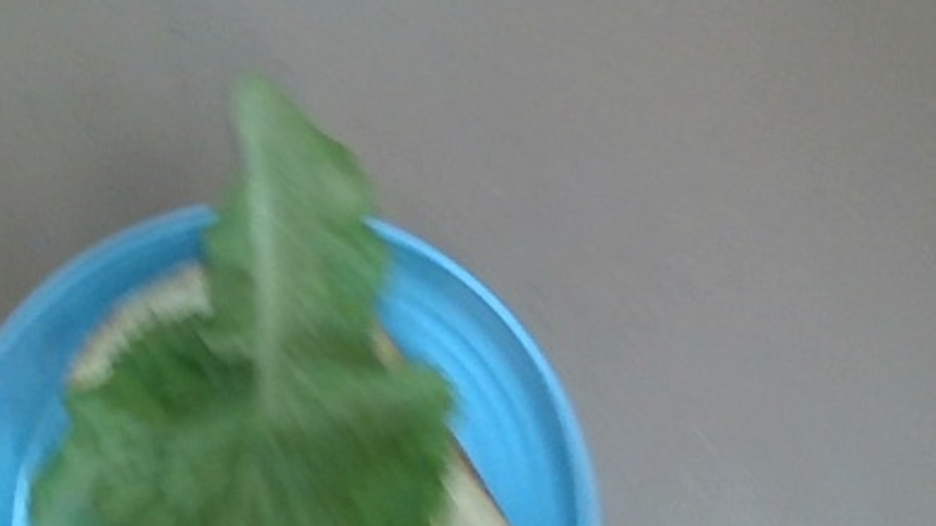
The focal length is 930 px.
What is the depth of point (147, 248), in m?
0.286
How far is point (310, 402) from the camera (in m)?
0.261
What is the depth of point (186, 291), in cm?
28.3
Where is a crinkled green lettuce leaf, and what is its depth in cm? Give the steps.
Pixel: (255, 493)
Edge pixels: (131, 336), (442, 513)
Apparent size = sqrt((442 - 131)**2 + (513 - 336)**2) = 358 px
True size ~ 10.6 cm
Depth = focal length * true size / apparent size = 930 * 10.6 / 358 = 27.5 cm
